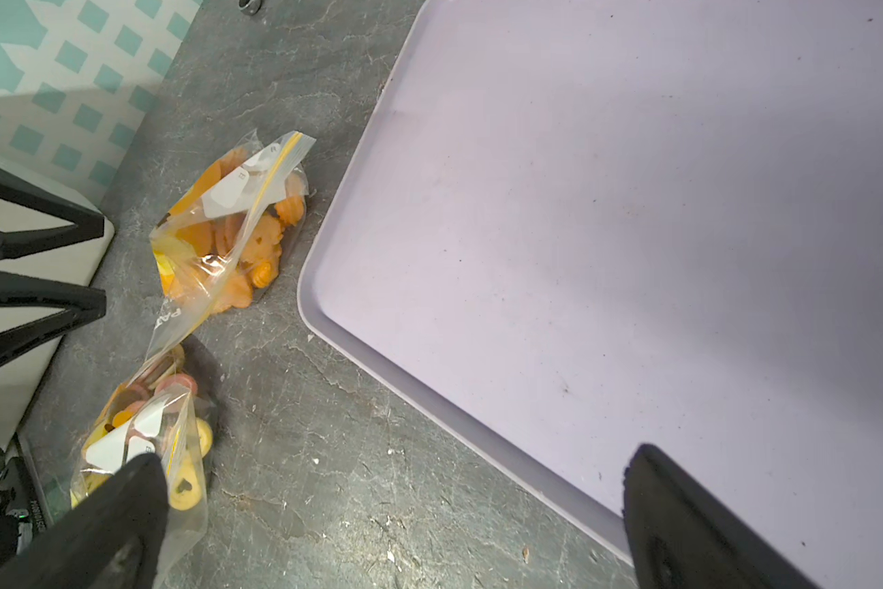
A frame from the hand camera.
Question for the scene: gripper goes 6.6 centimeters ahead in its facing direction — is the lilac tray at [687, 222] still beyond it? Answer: yes
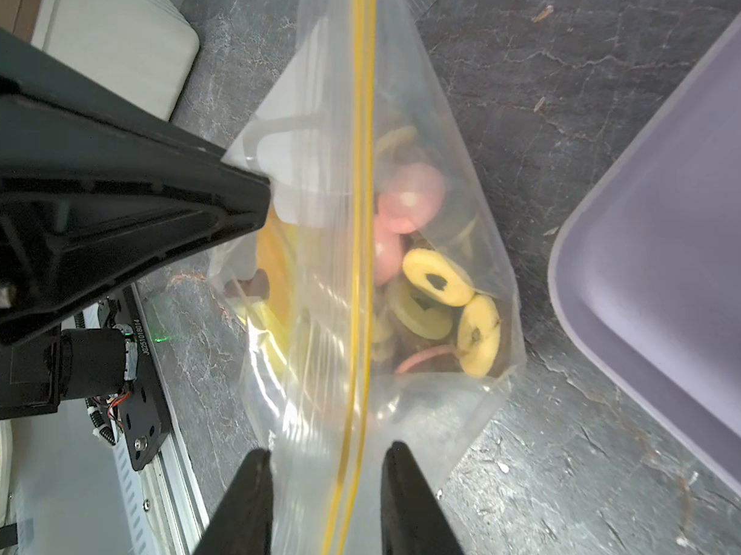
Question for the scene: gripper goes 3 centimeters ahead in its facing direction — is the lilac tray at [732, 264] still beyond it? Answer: yes
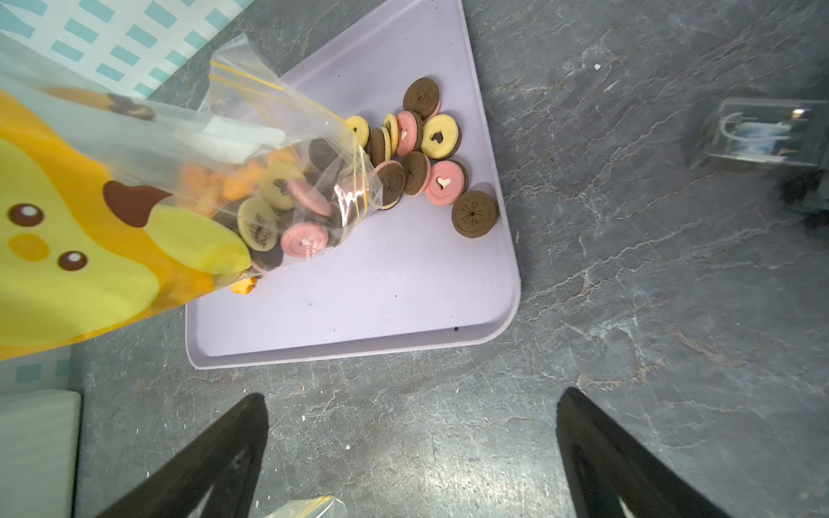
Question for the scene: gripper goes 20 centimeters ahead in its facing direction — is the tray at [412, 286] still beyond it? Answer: no
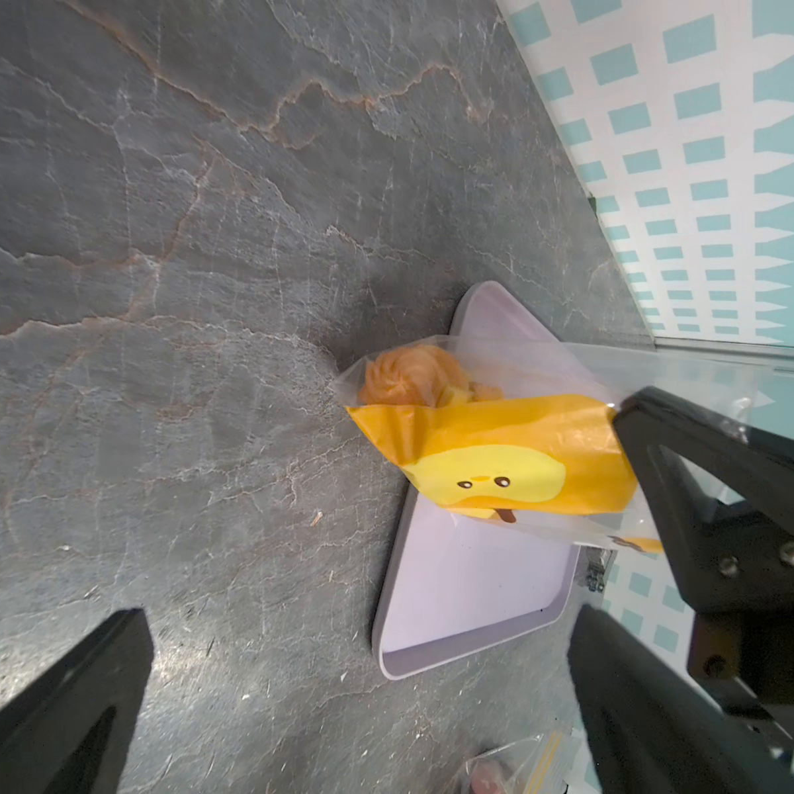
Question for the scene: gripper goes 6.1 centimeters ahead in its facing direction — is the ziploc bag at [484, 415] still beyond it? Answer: yes
